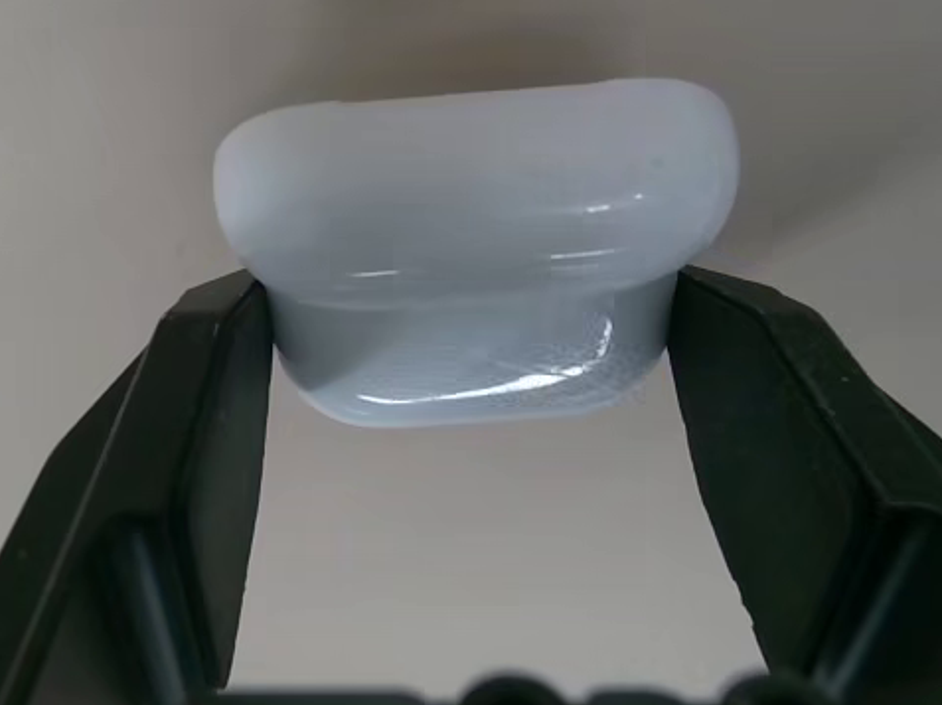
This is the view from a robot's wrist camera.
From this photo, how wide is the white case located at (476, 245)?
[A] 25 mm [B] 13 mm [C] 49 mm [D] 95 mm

[C]

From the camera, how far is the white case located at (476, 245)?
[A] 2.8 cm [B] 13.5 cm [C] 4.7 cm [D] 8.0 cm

[D]

